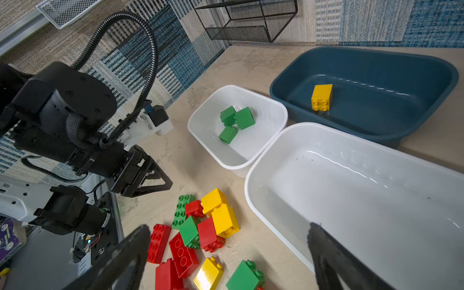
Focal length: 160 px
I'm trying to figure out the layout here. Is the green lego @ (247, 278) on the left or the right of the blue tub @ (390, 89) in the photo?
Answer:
left
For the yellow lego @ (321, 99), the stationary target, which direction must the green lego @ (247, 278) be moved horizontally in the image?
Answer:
right
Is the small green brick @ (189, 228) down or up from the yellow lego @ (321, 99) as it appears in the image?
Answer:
down
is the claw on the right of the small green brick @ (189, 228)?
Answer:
yes
